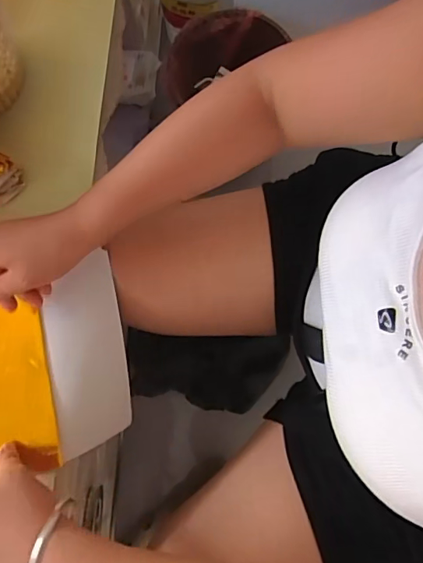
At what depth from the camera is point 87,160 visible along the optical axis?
0.568m

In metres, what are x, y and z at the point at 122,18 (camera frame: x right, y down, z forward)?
(-0.116, -0.343, 0.554)

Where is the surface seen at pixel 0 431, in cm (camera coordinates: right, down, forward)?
(-20.6, 14.0, 48.8)

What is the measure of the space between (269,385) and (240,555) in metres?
0.398

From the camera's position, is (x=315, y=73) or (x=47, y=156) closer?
(x=315, y=73)

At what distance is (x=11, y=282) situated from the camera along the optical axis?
1.338 feet

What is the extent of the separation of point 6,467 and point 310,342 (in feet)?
0.973

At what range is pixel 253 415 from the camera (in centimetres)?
88.1

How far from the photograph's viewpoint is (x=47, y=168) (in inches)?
21.60

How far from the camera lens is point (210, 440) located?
3.228ft

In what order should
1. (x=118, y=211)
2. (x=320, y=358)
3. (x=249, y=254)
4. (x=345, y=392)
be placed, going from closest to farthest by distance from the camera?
(x=345, y=392) < (x=118, y=211) < (x=320, y=358) < (x=249, y=254)

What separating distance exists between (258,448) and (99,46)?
51.3 centimetres

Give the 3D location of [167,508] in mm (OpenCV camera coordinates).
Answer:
(-77, 391, 915)

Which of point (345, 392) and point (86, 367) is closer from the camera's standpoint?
point (345, 392)

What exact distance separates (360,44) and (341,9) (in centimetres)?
104.5

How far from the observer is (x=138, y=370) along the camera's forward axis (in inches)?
31.97

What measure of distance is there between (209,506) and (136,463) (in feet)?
2.868

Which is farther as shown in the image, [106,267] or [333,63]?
[106,267]

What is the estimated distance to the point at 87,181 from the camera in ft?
1.876

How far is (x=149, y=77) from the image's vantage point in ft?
2.727

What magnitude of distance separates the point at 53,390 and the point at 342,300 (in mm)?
297

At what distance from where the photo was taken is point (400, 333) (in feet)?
1.041

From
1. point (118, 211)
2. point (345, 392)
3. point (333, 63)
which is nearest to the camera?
point (333, 63)
